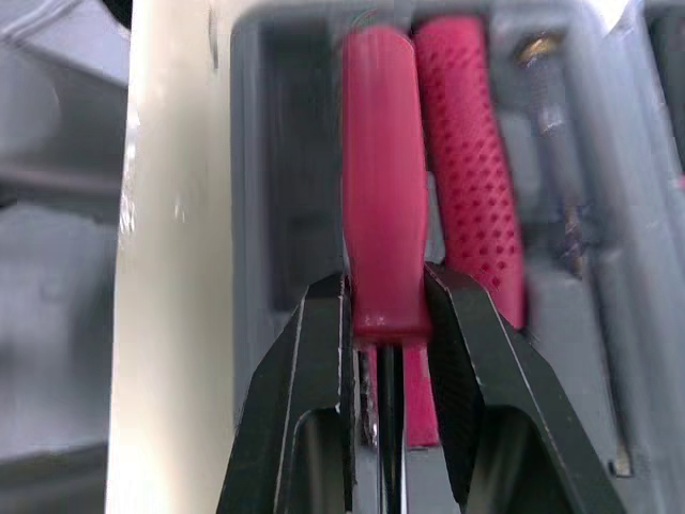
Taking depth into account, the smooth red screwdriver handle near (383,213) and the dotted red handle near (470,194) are 4 centimetres apart.
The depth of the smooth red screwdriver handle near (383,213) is 9 centimetres.
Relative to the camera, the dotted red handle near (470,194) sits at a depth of 12 centimetres.
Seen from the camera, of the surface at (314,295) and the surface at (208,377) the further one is the surface at (208,377).
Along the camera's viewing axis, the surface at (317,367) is 6 centimetres out.
